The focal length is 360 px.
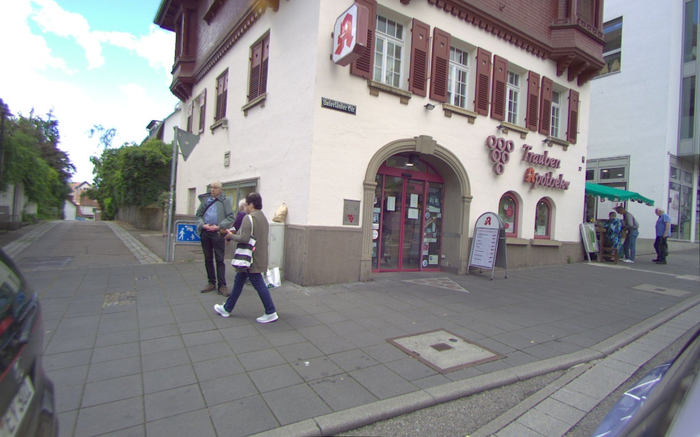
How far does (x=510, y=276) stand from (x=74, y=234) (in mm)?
15167

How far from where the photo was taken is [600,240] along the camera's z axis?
11.3m

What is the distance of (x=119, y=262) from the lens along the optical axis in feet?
27.6

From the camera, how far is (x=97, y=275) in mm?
6915

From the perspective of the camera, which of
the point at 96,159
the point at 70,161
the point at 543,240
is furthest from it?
the point at 96,159

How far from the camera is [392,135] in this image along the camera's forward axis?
7.43m

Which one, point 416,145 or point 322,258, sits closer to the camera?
point 322,258

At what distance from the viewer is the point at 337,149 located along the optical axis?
22.4ft

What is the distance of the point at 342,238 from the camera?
6774 millimetres

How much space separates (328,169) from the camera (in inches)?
264

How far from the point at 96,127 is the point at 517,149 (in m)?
55.4

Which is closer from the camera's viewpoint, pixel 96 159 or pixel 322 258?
pixel 322 258

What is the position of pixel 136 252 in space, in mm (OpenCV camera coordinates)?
(-5889, 1025, 10194)

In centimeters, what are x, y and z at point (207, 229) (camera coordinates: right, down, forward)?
(-224, 24, 589)

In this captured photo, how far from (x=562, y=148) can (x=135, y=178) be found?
17.4 m

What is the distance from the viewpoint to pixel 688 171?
50.3 feet

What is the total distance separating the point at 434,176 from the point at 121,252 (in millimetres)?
8629

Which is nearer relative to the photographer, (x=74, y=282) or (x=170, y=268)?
(x=74, y=282)

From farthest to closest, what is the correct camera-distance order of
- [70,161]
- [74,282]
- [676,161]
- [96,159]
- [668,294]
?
1. [96,159]
2. [70,161]
3. [676,161]
4. [668,294]
5. [74,282]

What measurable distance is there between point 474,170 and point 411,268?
2.76 m

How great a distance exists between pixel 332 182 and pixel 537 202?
6.42 m

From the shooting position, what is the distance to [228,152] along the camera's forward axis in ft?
33.3

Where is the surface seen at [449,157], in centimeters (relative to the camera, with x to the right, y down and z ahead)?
(237, -124, 823)
